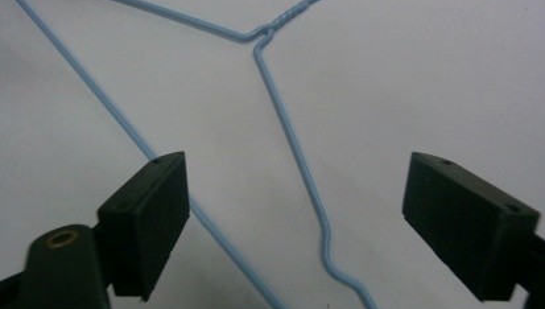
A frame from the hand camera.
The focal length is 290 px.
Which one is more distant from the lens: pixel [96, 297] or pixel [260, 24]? pixel [260, 24]
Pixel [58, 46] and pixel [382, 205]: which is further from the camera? pixel [58, 46]
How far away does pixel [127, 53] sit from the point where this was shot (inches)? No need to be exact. 8
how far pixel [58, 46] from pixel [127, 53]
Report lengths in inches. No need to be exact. 2
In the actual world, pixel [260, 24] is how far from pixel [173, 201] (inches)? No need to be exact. 6
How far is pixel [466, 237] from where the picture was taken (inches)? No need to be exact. 3
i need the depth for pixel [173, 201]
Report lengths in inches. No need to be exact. 3
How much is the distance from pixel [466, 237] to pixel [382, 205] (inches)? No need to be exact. 4
